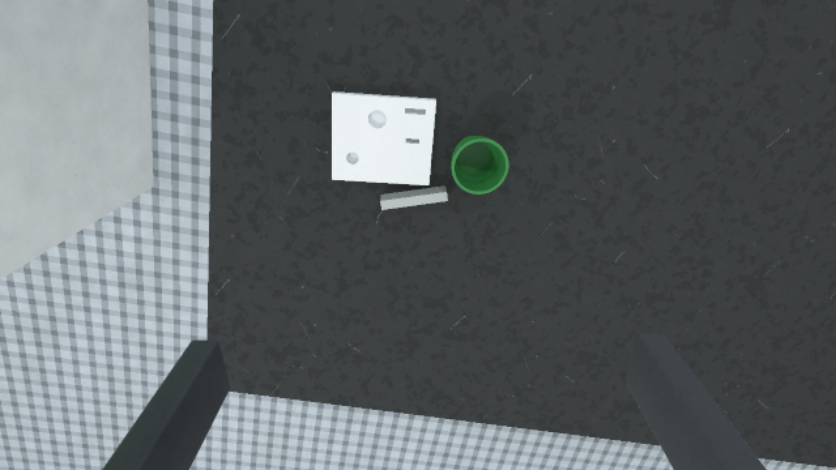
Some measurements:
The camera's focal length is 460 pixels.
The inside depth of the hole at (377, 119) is 0.6 centimetres.
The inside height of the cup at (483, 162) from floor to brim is 4.3 centimetres.
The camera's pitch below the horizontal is 67 deg.
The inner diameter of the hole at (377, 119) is 1.6 centimetres.
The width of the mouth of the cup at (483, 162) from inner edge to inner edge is 4.4 centimetres.
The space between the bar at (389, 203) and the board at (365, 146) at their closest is 0.6 centimetres.
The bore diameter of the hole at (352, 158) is 1.2 centimetres.
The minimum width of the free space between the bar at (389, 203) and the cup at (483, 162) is 1.8 centimetres.
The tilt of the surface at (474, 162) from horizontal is 1 deg.
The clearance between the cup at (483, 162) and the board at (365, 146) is 1.9 centimetres.
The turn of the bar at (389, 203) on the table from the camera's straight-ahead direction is 86 deg.
